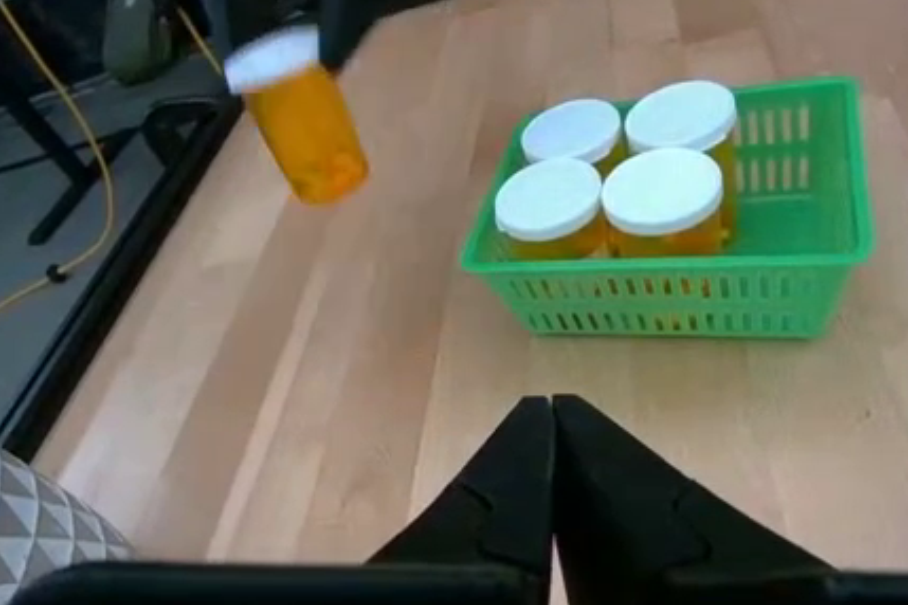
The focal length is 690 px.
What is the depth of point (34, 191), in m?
2.92
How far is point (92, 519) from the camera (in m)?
0.27
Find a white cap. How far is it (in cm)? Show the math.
Pixel: (665, 187)
Endpoints: (602, 204), (722, 180)
Size in the image = √((722 − 602)² + (204 − 180)²) = 122 px
True size ≈ 4.5 cm
Depth = focal length × true size ÷ size in the image = 690 × 4.5 ÷ 122 = 25.5 cm
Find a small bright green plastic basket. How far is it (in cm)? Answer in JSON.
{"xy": [754, 292], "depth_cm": 25.3}
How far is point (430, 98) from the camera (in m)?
0.52
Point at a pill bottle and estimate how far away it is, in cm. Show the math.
Pixel: (280, 79)
Endpoints: (264, 35), (329, 201)
Size in the image = √((329 − 264)² + (201 − 35)²) = 178 px
True size ≈ 7.5 cm
Depth = focal length × true size ÷ size in the image = 690 × 7.5 ÷ 178 = 29.1 cm
